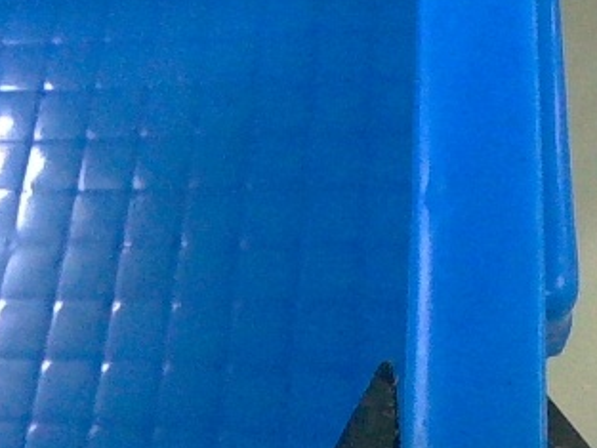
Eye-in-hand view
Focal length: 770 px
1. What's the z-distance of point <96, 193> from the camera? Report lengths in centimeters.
28.0 centimetres.
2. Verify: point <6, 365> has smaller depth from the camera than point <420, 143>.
No.
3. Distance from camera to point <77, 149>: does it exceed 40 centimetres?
No.
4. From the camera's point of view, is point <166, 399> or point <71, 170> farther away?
Point <71, 170>.
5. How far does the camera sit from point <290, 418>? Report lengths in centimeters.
23.5 centimetres.
